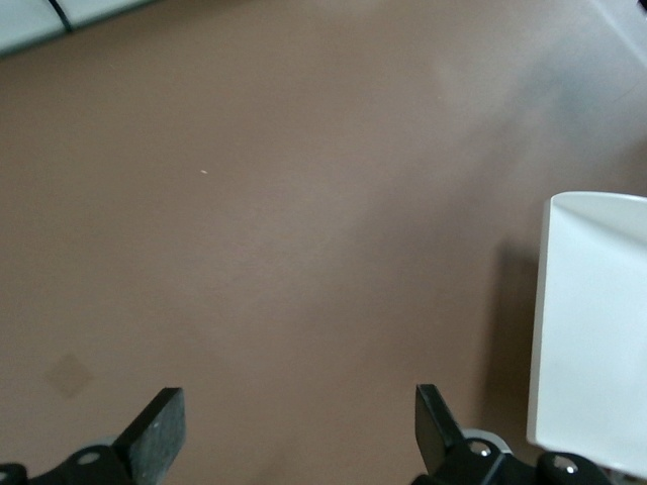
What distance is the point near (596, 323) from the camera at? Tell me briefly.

41.1 cm.

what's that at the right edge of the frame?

a white, smooth object with a curved top edge

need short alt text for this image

Wrist-camera view of a mostly bare brown surface

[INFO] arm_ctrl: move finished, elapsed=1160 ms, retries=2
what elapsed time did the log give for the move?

1160 ms

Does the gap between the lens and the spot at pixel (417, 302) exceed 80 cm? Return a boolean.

False

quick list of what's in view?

brown surface, white smooth-sided object, two black gripper fingers, pale panels in a corner

